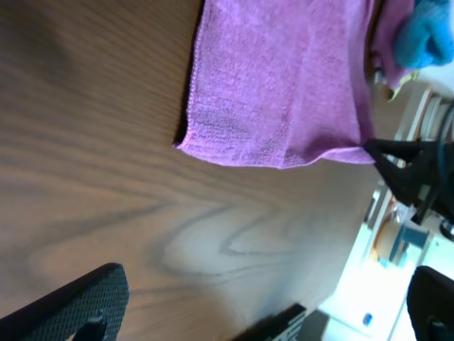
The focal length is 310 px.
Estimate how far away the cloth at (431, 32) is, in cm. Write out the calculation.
Actual size ~ 7.6 cm
Endpoints: (397, 37), (450, 30)
Apparent size = sqrt((450 - 397)**2 + (37 - 30)**2) = 53 px
Depth = focal length * actual size / apparent size = 310 * 7.6 / 53 = 44.5 cm
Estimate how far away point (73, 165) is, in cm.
16.5
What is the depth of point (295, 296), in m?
0.61
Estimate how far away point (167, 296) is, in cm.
27.1
